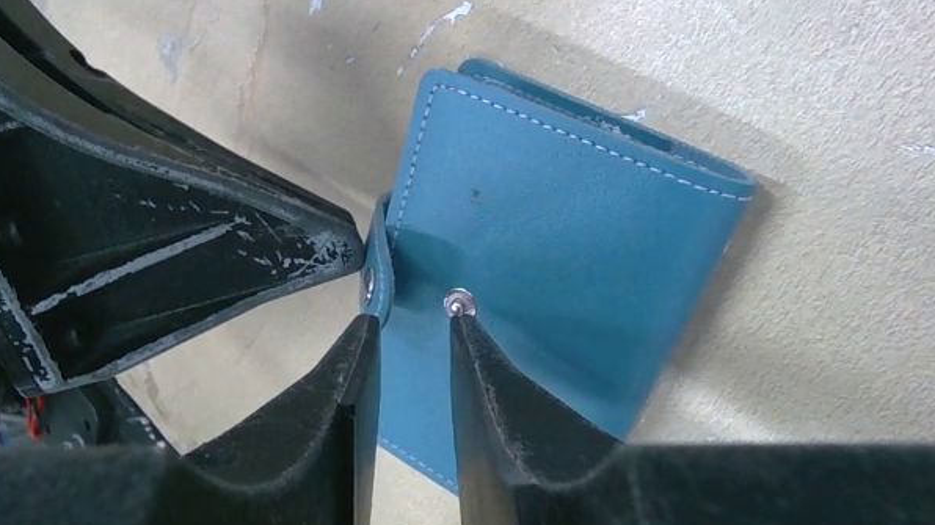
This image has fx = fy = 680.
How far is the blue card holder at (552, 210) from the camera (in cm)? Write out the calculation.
Actual size ≈ 7.6 cm
Edges: (369, 233), (667, 357)
Size in pixels = √((667 - 369)² + (357 - 233)²) = 323 px
Depth = focal length × actual size / size in pixels = 680 × 7.6 / 323 = 16.0 cm
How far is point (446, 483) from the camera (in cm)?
18.4
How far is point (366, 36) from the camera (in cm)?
20.0
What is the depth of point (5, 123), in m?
0.134
